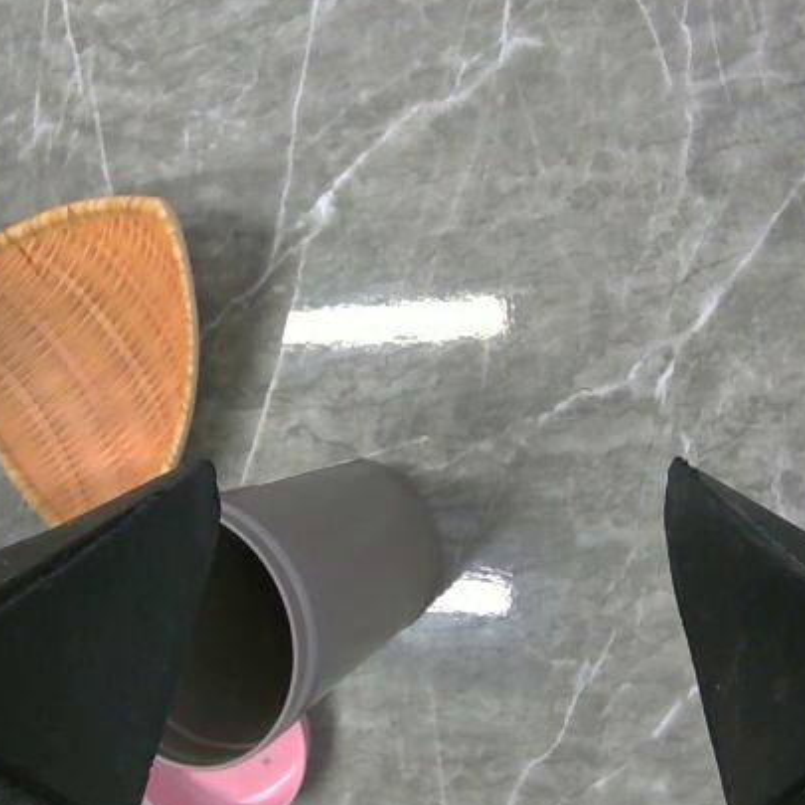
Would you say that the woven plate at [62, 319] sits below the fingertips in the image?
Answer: No
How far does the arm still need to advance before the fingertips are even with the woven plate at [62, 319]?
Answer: 27.1 cm
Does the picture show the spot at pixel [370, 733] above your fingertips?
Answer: No
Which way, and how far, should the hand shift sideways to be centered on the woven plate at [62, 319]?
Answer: Left 25.7 cm
